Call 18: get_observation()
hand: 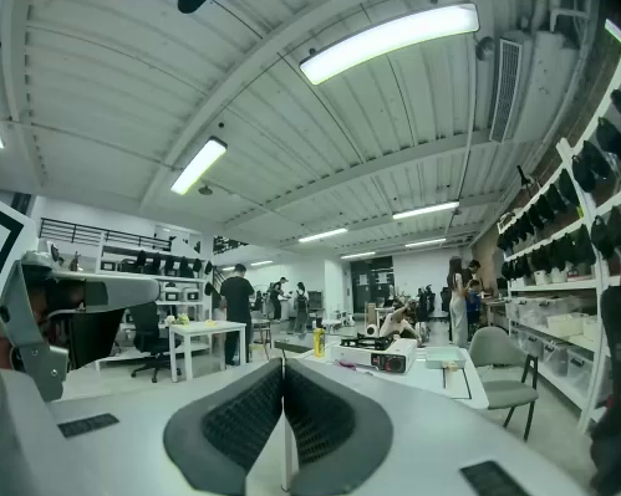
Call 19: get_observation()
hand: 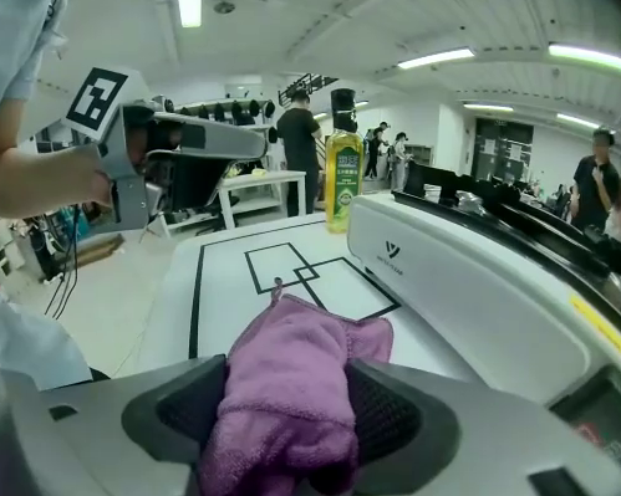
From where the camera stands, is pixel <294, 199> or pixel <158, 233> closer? pixel <294, 199>
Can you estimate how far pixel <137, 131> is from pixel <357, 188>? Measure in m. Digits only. 0.27
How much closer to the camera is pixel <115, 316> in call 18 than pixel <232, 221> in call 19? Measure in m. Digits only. 1.58
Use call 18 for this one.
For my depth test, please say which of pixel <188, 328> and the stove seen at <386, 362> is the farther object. pixel <188, 328>
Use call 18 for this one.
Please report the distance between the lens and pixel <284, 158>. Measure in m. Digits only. 2.51
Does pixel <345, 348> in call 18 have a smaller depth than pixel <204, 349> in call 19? No
